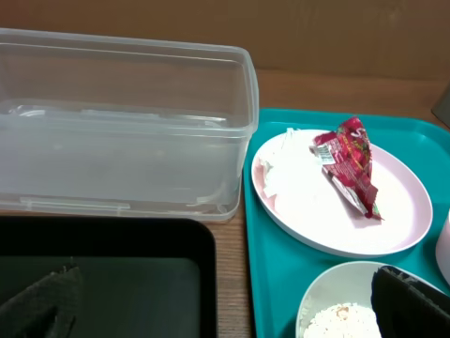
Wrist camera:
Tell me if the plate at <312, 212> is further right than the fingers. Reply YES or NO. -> YES
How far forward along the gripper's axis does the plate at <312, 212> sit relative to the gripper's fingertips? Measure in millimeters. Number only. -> 187
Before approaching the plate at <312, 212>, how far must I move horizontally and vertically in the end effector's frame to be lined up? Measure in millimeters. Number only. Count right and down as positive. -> 85, 102
